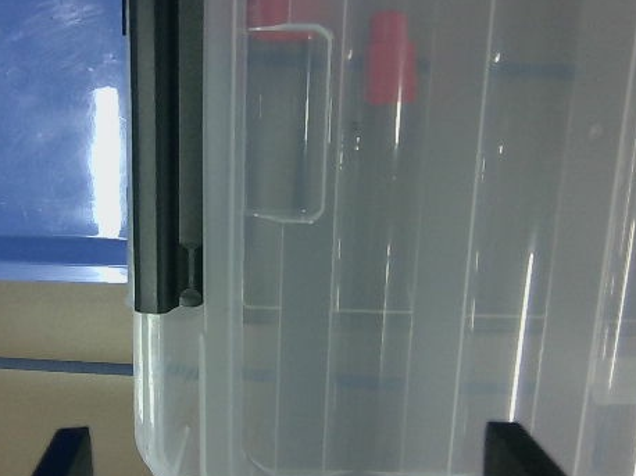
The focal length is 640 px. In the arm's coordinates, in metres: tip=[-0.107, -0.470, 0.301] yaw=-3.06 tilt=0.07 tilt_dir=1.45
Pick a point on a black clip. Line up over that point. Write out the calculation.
Black clip: pixel (159, 108)
Spot straight below the gripper: (260, 211)
Offset right in the picture ≈ -0.045 m
Offset up in the picture ≈ 0.078 m
Picture right, in the arm's axes = (cos(yaw), sin(yaw)) = (cos(-3.06), sin(-3.06)) = (-0.997, -0.082)
Picture up, in the arm's axes = (-sin(yaw), cos(yaw)) = (0.082, -0.997)
Move = offset right · picture right + offset up · picture up = -0.045 · (-0.997, -0.082) + 0.078 · (0.082, -0.997) = (0.051, -0.074) m
New position = tip + move = (-0.107, -0.470) + (0.051, -0.074) = (-0.056, -0.544) m
Distance to move = √(0.051² + (-0.074)²) = 0.090 m
Already lined up (within 0.02 m)? 0.090 ≥ 0.02, so no
